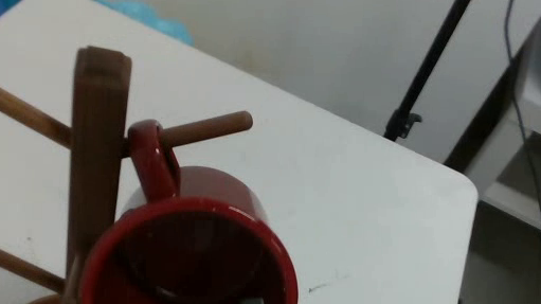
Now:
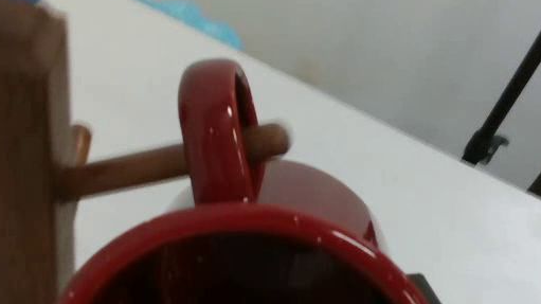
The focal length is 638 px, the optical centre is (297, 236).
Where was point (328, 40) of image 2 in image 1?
[266, 31]
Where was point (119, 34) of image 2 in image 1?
[89, 34]
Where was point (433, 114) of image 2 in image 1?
[361, 96]
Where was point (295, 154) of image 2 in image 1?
[244, 132]
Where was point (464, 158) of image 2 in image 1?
[385, 135]
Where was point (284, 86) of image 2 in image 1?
[231, 76]
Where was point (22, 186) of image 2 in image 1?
[106, 150]
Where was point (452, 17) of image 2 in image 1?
[373, 11]
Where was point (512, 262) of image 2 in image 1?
[419, 214]
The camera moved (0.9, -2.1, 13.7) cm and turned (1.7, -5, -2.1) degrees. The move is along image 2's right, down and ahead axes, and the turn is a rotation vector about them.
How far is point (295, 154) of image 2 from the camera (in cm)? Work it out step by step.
Match in image 1: (244, 132)
Lens distortion: small
With the camera's turn undone = (244, 132) rotated by (-1.7, 5, 2.1) degrees = (303, 151)
Disparity in x = 303 − 295 = 8 px, too small to triangulate
Estimated depth ≈ 59.1 cm
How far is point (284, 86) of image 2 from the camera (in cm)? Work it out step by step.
Match in image 1: (231, 76)
Lens distortion: small
With the camera's turn undone = (231, 76) rotated by (-1.7, 5, 2.1) degrees = (293, 95)
Disparity in x = 293 − 284 = 9 px, too small to triangulate
Estimated depth ≈ 65.0 cm
